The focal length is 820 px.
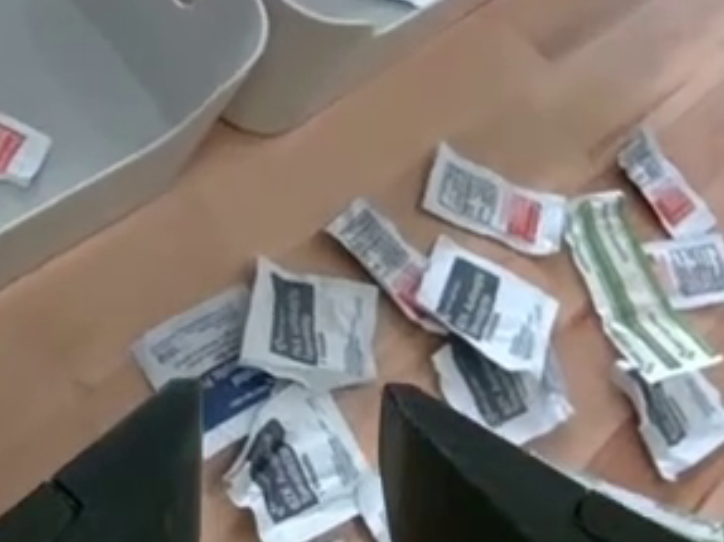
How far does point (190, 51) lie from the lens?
0.282m

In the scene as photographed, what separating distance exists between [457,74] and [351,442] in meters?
0.185

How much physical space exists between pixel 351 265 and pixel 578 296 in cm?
10.2

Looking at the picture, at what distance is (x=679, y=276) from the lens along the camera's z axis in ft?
1.273

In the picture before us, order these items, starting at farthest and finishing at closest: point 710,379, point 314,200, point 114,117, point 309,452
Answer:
point 710,379
point 314,200
point 114,117
point 309,452

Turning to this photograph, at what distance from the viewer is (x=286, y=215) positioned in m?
0.321

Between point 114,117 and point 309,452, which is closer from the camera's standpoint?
point 309,452

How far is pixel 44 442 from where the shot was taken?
0.250m

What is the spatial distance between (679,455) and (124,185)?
0.795 ft

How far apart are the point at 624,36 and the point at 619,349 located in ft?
0.582

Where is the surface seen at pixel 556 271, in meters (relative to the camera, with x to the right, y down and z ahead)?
(0.080, 0.000, 0.363)

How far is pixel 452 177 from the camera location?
361 mm

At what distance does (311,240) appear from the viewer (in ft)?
1.054

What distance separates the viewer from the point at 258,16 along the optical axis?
0.820ft

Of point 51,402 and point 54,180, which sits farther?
point 54,180

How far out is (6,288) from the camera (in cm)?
26.4

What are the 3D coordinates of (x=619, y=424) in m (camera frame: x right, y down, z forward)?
(0.100, 0.061, 0.344)

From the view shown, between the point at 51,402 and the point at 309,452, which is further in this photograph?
the point at 309,452

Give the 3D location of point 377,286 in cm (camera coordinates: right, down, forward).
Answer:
(0.4, 0.6, 32.5)

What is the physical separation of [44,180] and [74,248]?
28mm

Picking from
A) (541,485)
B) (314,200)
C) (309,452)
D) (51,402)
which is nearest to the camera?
(541,485)

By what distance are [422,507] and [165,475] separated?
0.100 ft

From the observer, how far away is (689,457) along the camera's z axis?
1.143 feet
